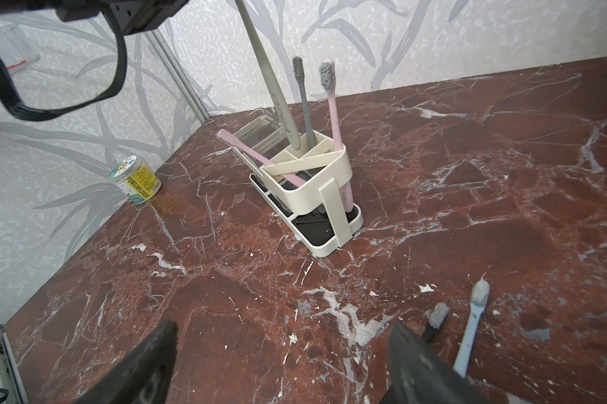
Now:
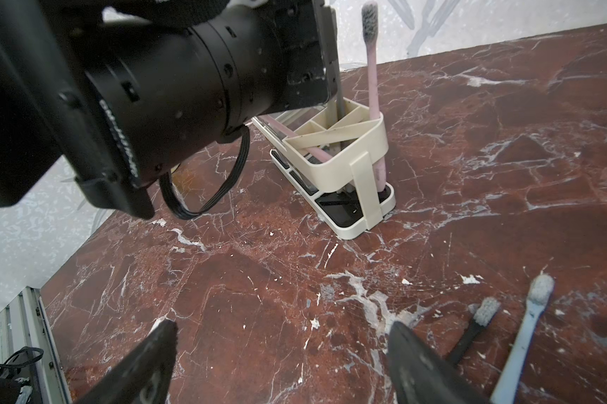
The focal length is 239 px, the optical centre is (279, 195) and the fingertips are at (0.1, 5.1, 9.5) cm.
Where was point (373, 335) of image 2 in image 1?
[345, 345]
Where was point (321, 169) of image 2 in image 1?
[293, 194]
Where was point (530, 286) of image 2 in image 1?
[472, 291]
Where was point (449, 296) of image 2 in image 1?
[409, 304]
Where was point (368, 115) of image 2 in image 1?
[333, 146]
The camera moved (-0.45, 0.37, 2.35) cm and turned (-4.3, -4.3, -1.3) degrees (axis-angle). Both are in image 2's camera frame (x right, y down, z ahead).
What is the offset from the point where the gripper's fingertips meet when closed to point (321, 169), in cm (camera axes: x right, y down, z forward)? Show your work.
Match in image 1: (293, 194)
Lens distortion: small, but non-square pixels can throw off triangulation
Depth by eye ~ 20.8 cm
Right of the camera ~ 3.6 cm
Down from the camera ~ -2.1 cm
From the fingertips = (right, down, depth) - fingertips = (3.6, -2.1, 20.8) - (0.1, 5.1, 9.5) = (3.5, -7.2, 11.3) cm
Between the fingers? no
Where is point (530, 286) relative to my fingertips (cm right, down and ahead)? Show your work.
Match in image 1: (472, 291)
Lens distortion: small
Without the rotation = (472, 291) rotated by (4.3, 4.3, 1.3) degrees = (495, 281)
Parallax in x = 495 - 530 = -35 px
Pixels from centre = 495 - 279 = 216 px
Depth = (focal length * move right - pixels from centre * move ahead) / parallax = (239 * (-0.45) - 216 * 2.35) / (-35) = (-107.55 - 507.6) / (-35) = -615.15 / (-35) = 17.6 cm
Right of the camera ~ 18.6 cm
Down from the camera ~ 6.3 cm
From the fingertips = (right, down, depth) - fingertips = (18.6, 6.3, 17.6) - (0.1, 5.1, 9.5) = (18.5, 1.2, 8.1) cm
Between the fingers? no
